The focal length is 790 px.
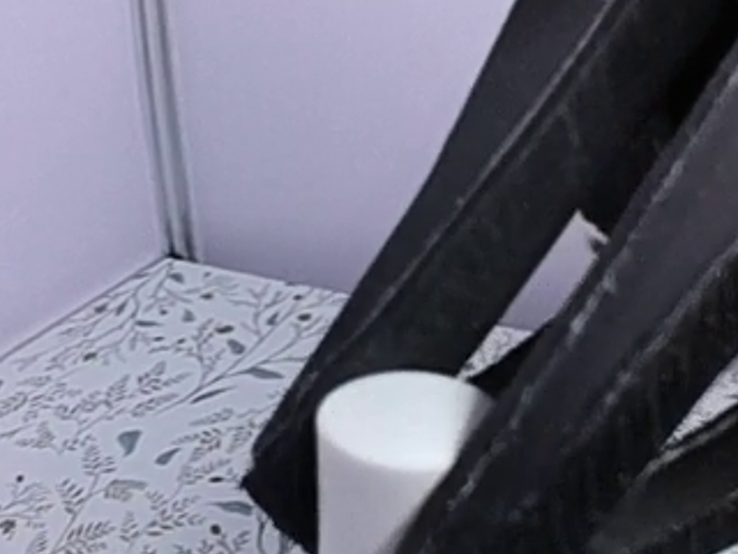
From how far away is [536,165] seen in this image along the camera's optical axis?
2.98 inches

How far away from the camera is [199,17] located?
791 mm

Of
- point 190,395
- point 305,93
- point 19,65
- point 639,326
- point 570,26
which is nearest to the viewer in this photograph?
point 639,326

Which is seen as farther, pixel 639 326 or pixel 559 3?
pixel 559 3

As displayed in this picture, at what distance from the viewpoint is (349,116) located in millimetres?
752

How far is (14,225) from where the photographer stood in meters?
0.706

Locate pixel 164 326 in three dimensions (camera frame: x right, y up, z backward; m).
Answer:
(-0.192, -0.046, -0.722)

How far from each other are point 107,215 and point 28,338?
6.64 inches

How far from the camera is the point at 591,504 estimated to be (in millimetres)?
60

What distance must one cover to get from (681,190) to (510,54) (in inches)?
1.24

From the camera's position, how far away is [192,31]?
2.634 feet

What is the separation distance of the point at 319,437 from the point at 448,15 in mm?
652

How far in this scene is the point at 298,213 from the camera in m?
0.828

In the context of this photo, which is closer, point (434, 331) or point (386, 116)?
point (434, 331)

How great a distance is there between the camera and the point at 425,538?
0.059 m

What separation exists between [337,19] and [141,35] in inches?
9.32

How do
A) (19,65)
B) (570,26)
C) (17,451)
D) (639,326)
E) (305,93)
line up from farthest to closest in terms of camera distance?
(305,93) → (19,65) → (17,451) → (570,26) → (639,326)

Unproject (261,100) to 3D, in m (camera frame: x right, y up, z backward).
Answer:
(-0.111, 0.181, -0.793)

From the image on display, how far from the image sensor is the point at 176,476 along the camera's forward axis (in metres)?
0.526

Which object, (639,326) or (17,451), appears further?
(17,451)

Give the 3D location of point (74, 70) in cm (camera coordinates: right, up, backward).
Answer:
(-29.7, 20.8, -74.0)

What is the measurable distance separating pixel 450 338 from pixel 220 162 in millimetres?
807

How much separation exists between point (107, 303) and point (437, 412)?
75.5 centimetres
